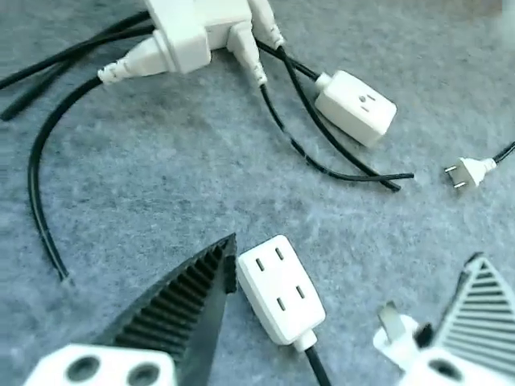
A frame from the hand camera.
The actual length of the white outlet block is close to 5.6 cm.
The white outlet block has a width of 3.2 cm.
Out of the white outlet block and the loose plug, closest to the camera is the white outlet block.
